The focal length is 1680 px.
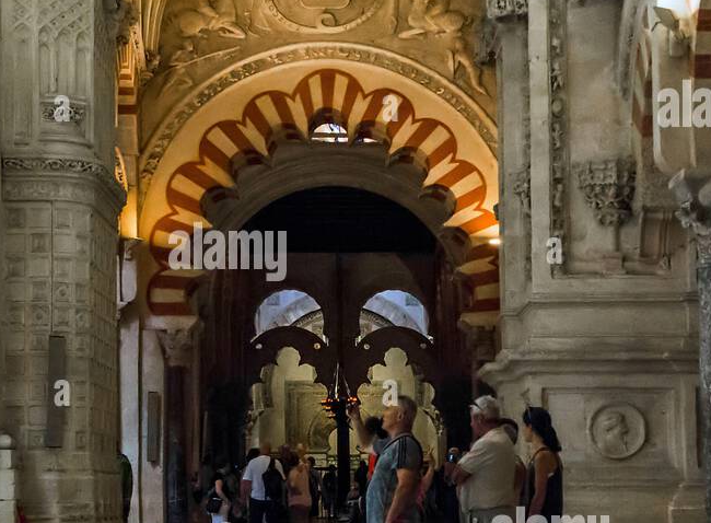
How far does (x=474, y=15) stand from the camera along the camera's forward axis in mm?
21618

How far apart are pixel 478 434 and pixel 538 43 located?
6332 millimetres

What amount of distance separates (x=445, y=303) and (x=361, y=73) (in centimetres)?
999

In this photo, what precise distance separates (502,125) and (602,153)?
2.21 meters

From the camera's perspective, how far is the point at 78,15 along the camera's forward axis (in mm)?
14145

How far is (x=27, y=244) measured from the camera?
45.2 ft

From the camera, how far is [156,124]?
21388 millimetres

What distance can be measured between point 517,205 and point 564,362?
2321 millimetres

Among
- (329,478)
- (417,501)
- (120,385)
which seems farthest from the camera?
(329,478)

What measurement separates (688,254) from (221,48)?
29.8 ft

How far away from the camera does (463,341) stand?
29.1 metres

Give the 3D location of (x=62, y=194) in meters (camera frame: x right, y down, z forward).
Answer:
(-2.43, -0.56, 13.92)

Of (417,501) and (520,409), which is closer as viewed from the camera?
(417,501)

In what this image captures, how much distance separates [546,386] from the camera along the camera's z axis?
1391cm

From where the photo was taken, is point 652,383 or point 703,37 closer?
point 703,37

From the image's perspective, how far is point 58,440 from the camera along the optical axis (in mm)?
13628

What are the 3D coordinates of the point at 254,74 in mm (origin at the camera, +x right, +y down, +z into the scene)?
(-1298, -2390, 21623)

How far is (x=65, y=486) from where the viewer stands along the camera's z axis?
13600mm

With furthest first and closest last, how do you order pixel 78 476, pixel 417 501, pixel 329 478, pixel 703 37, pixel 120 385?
pixel 329 478 > pixel 120 385 > pixel 78 476 > pixel 703 37 > pixel 417 501

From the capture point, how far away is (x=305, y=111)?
2194 cm

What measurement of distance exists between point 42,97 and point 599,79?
15.5 ft

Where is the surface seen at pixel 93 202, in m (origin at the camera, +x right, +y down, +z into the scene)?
(-2.22, -0.50, 14.22)
